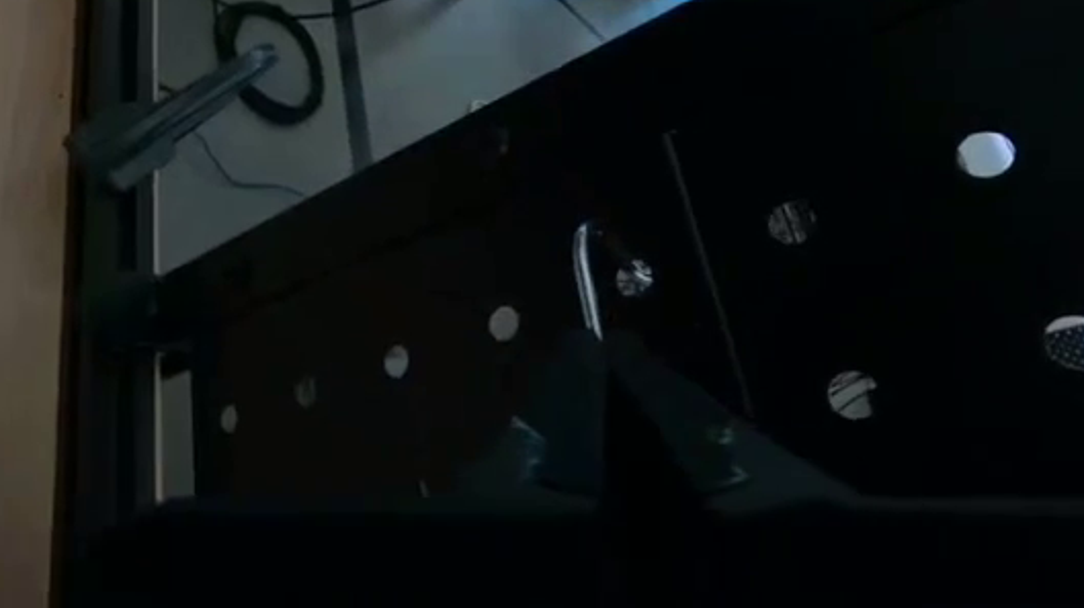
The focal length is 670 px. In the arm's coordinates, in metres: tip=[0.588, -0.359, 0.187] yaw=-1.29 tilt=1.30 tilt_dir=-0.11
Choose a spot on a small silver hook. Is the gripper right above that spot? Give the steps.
Small silver hook: at (589, 281)
Spot straight below the gripper: (58, 554)
Gap right in the picture ~ 0.013 m
Gap up in the picture ~ 0.028 m
Picture right, in the arm's axes = (cos(yaw), sin(yaw)) = (cos(-1.29), sin(-1.29)) = (0.277, -0.961)
Picture up, in the arm's axes = (-sin(yaw), cos(yaw)) = (0.961, 0.277)
Move = gap right * picture right + gap up * picture up = 0.013 * (0.277, -0.961) + 0.028 * (0.961, 0.277) = (0.031, -0.005) m
New position = tip + move = (0.588, -0.359) + (0.031, -0.005) = (0.619, -0.364) m
Length of the move = sqrt(0.031**2 + (-0.005)**2) = 0.031 m
Lined up (within 0.02 m)? 0.031 >= 0.02, so no
